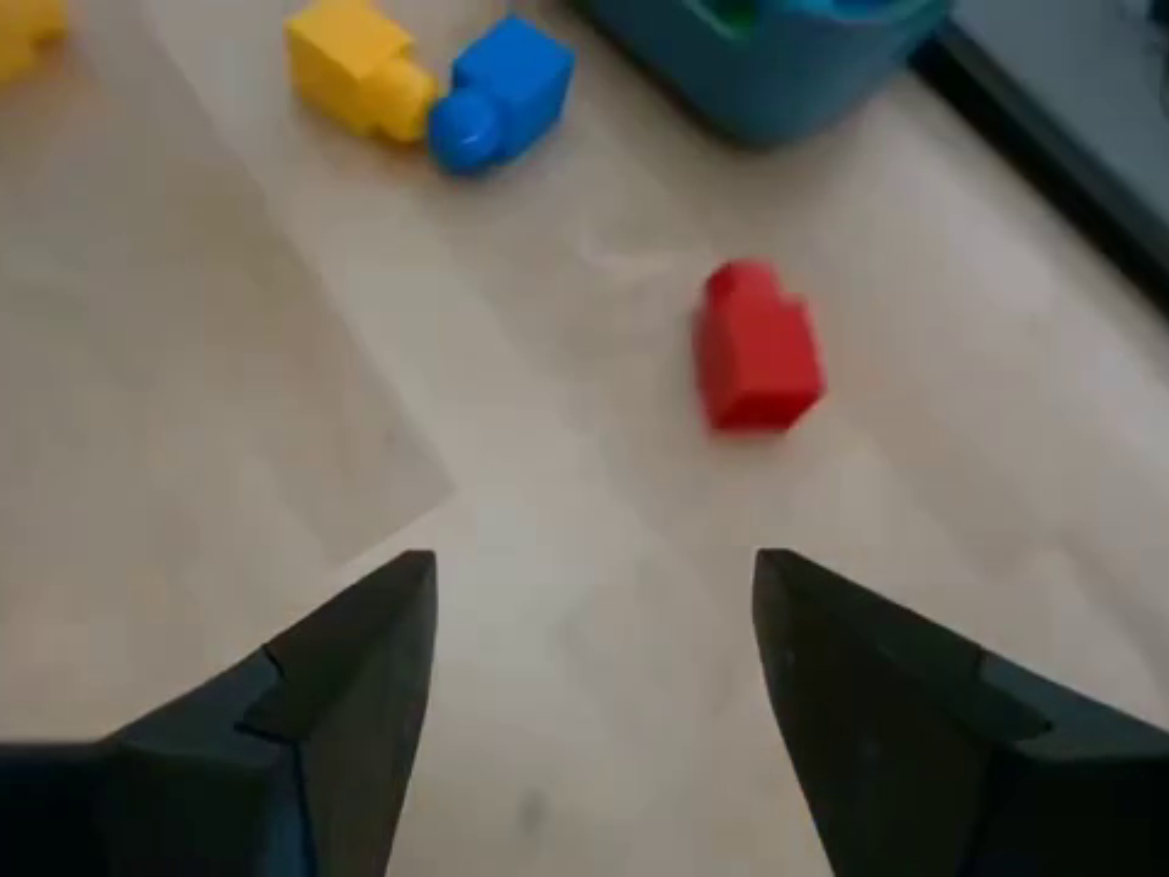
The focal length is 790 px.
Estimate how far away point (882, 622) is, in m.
0.081
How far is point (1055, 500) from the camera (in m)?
0.292
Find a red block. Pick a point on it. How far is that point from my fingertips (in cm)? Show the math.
Where the fingertips would meet: at (598, 579), depth ≈ 10.9 cm
Red block: at (756, 352), depth ≈ 26.2 cm
Forward = object depth - fingertip depth = 26.2 - 10.9 = 15.3 cm
Right of the fingertips ≈ 6.8 cm
Down from the fingertips ≈ -5.0 cm
Distance = sqrt(forward^2 + right^2 + down^2) = sqrt(15.3^2 + 6.8^2 + (-5.0)^2) = 17.5 cm
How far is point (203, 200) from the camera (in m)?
0.293
